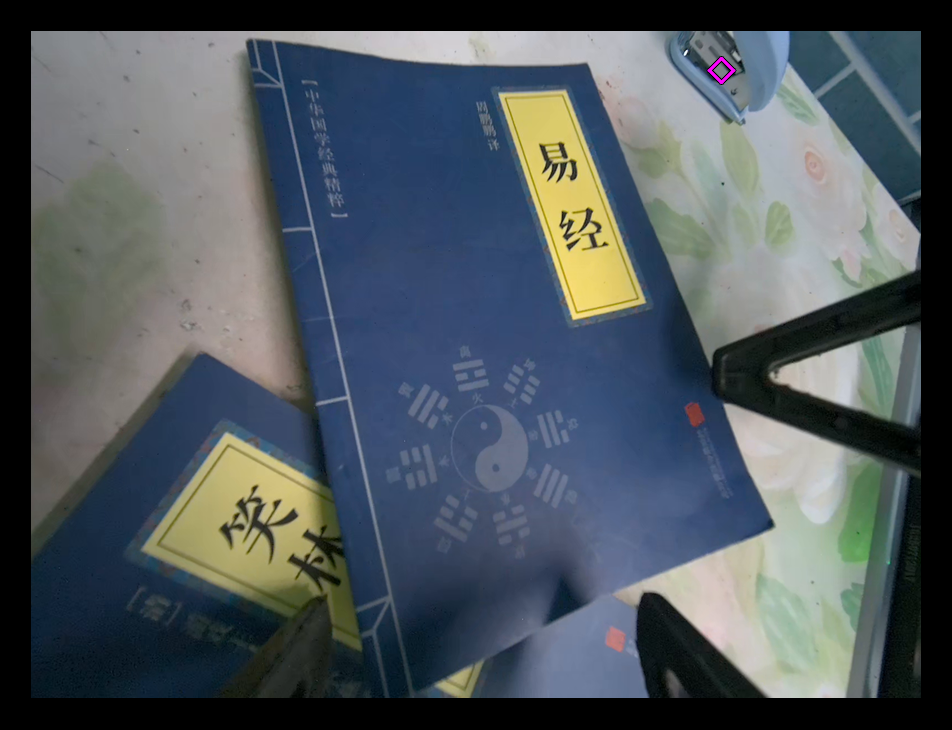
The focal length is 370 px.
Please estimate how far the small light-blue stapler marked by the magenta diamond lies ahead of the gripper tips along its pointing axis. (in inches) Approximately 7.9 in.
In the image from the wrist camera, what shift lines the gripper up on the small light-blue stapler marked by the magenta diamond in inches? Right: 5.4 in / up: 5.7 in.
